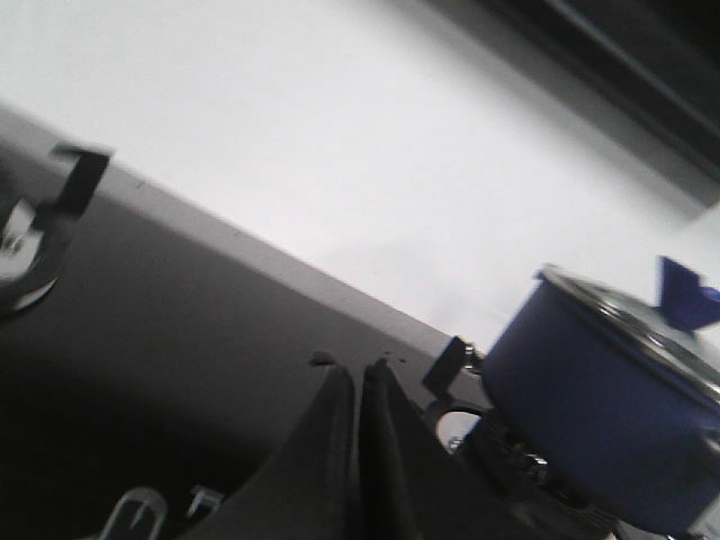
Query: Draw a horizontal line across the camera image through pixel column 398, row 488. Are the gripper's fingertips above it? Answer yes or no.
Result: Yes.
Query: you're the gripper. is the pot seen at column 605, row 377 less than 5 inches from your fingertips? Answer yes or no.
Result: no
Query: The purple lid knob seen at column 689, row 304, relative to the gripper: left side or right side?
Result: right
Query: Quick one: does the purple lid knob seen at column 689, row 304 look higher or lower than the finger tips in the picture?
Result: In the picture, the purple lid knob seen at column 689, row 304 appears higher than the finger tips.
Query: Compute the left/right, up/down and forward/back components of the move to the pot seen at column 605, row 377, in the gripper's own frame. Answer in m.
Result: Measured from the fingertips in the end effector's frame, the pot seen at column 605, row 377 lies 0.134 metres to the right, 0.099 metres down and 0.158 metres forward.
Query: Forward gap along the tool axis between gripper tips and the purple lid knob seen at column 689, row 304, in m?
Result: 0.200 metres ahead.
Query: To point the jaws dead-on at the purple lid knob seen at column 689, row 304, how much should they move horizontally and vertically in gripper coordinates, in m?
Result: Go 0.198 metres to the right and 0.077 metres down.
